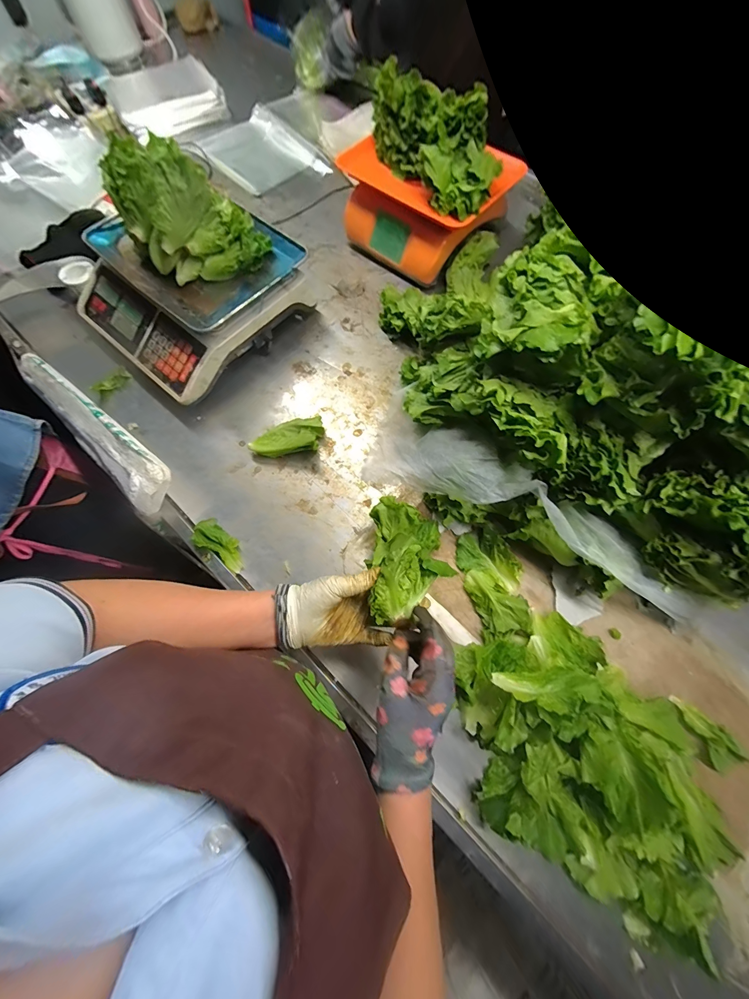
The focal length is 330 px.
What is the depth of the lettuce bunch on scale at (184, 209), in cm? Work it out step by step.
Edges: (112, 132), (250, 273)
Actual span: about 28.9 cm
Span in pixels = sqrt((250 - 112)^2 + (273 - 132)^2) = 197 px
Depth = focal length * actual span / span in pixels = 330 * 28.9 / 197 = 48.4 cm
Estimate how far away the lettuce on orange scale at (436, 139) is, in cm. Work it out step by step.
Edges: (390, 57), (463, 220)
Actual span: about 30.4 cm
Span in pixels = sqrt((463 - 390)^2 + (220 - 57)^2) = 179 px
Depth = focal length * actual span / span in pixels = 330 * 30.4 / 179 = 56.0 cm
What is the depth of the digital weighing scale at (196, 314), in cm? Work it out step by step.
Edges: (75, 308), (314, 308)
Actual span: about 43.4 cm
Span in pixels = 314 - 75 = 239 px
Depth = focal length * actual span / span in pixels = 330 * 43.4 / 239 = 59.9 cm
